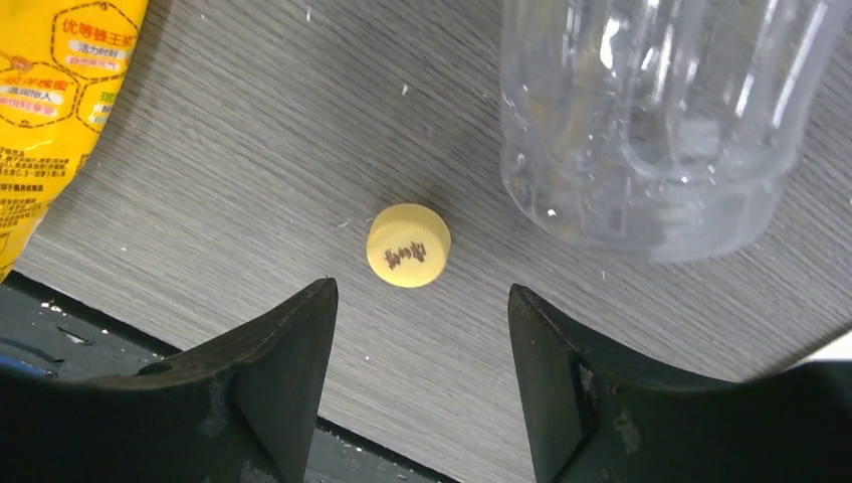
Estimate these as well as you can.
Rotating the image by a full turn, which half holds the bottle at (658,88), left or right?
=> right
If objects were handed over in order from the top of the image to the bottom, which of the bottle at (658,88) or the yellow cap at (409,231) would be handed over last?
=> the yellow cap
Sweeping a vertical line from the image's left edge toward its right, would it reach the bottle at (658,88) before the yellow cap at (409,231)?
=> no
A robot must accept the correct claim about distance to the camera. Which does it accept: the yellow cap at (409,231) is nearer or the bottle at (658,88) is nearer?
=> the bottle is nearer
